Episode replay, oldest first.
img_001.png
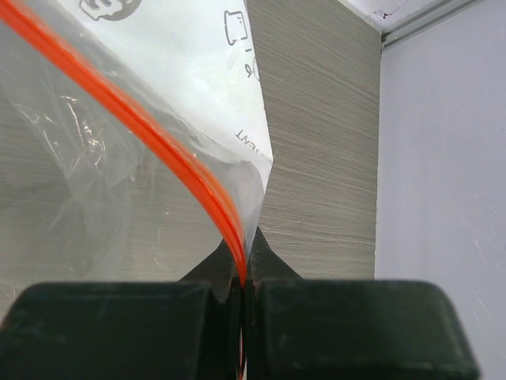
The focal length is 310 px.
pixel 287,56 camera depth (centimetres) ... 46
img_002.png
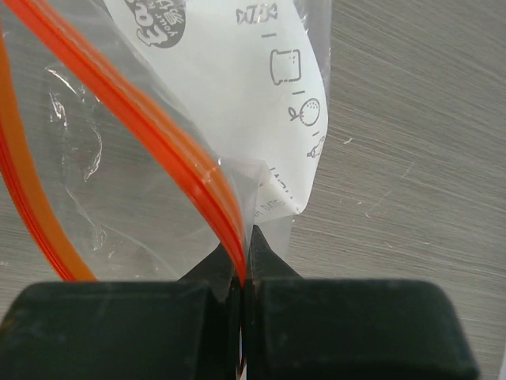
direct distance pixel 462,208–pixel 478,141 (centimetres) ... 9
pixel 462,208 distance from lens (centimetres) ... 41
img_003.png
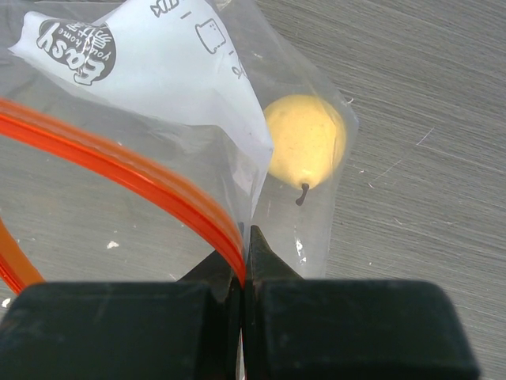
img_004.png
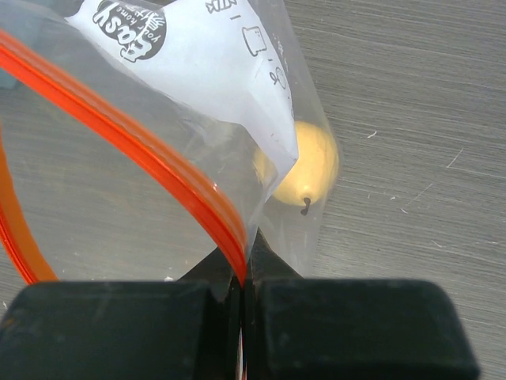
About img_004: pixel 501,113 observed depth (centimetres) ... 34
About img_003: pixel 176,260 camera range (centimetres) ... 30
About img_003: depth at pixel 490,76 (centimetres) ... 34
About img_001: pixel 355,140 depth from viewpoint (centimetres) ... 53
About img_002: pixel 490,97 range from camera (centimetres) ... 43
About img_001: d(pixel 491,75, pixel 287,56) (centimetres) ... 33
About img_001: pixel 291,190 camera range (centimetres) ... 44
